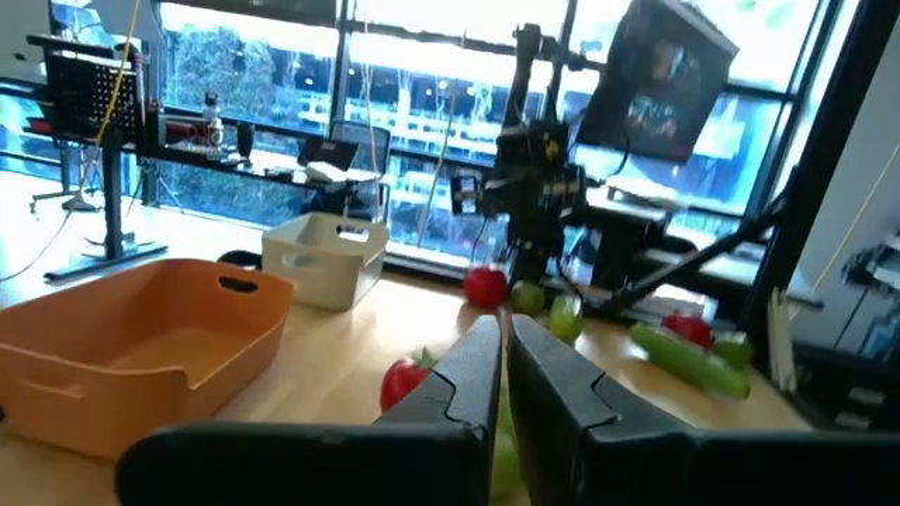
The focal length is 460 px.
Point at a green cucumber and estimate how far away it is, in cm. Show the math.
Location: (679, 357)
Edge pixels: (681, 377), (697, 346)
Span in pixels = √((697 - 681)² + (377 - 346)²) = 35 px
Real span ≈ 4.4 cm
Distance = focal length · real span / span in pixels = 460 · 4.4 / 35 = 57.8 cm
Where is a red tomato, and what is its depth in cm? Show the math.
Location: (485, 287)
Edge pixels: (464, 280), (507, 294)
Span in pixels = √((507 - 464)² + (294 - 280)²) = 45 px
Real span ≈ 7.1 cm
Distance = focal length · real span / span in pixels = 460 · 7.1 / 45 = 72.6 cm
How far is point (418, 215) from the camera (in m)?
3.239
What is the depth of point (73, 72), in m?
2.133
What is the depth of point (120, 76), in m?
2.045
